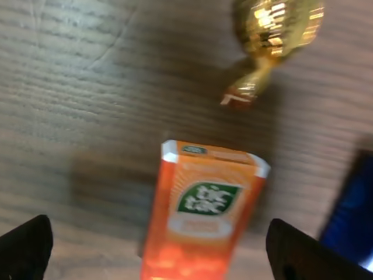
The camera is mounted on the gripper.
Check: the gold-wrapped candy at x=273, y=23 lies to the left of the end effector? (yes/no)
No.
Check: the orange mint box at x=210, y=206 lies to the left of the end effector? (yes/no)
No.
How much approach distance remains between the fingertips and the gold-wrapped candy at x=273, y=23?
The forward offset of the gold-wrapped candy at x=273, y=23 from the gripper's fingertips along the gripper's axis is 1.8 centimetres.
